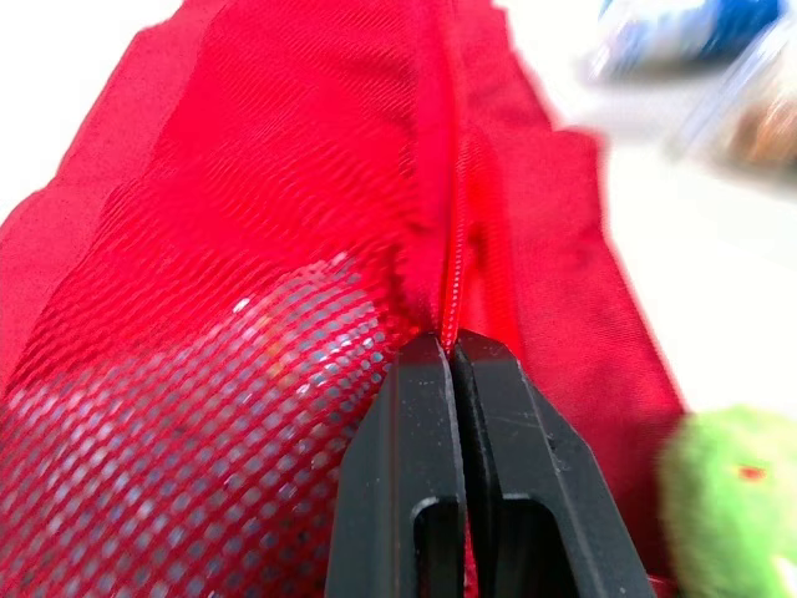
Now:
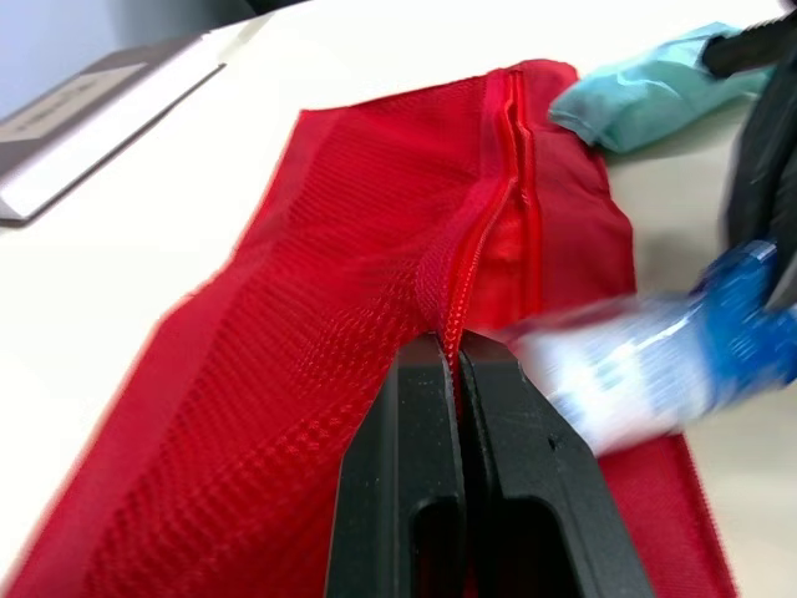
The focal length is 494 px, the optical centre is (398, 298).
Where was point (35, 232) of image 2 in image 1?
out of view
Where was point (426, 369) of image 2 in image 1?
on the gripper
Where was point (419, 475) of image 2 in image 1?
on the gripper
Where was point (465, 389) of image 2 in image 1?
on the gripper
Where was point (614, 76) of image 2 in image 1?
out of view
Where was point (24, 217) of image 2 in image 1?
out of view
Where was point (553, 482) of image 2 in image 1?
on the gripper
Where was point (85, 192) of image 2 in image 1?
out of view
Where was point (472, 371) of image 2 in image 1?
on the gripper
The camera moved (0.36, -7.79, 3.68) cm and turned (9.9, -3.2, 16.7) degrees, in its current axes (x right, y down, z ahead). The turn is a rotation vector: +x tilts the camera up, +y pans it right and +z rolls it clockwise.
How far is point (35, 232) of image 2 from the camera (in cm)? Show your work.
Same point in image 1: out of view, so can't triangulate
Depth by eye ≈ 38.0 cm
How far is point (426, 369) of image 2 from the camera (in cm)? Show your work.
Same point in image 1: it moves with the camera, so can't triangulate
Depth by eye ≈ 7.5 cm
